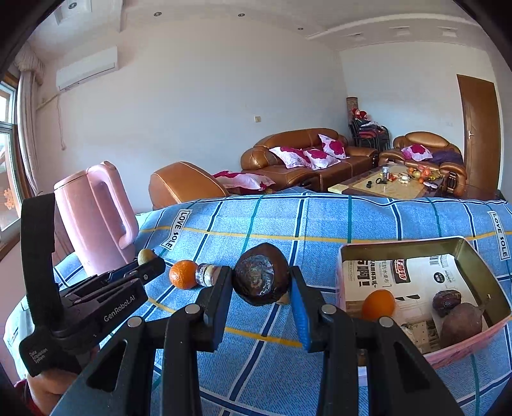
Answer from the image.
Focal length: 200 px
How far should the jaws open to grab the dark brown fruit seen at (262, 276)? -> 35 mm
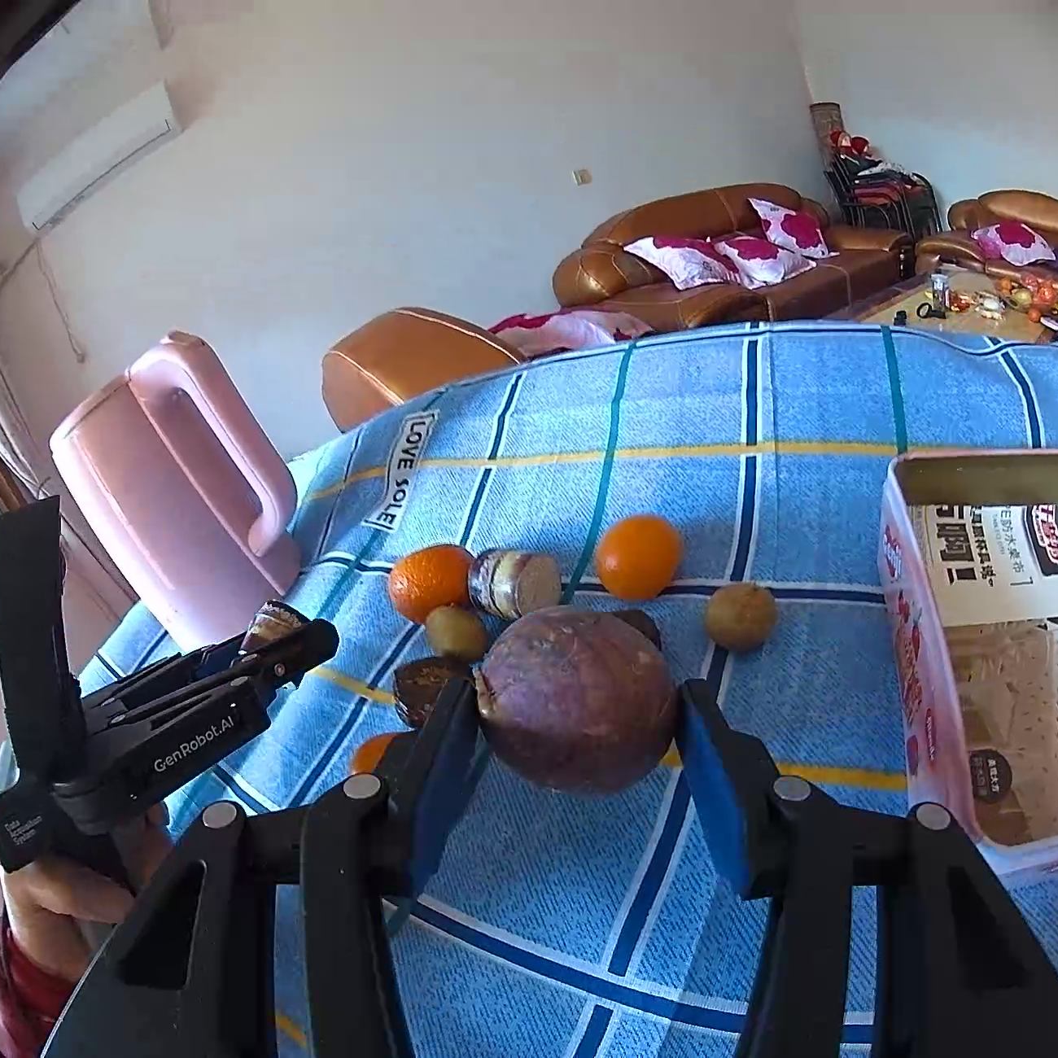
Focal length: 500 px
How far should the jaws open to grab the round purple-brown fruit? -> 45 mm
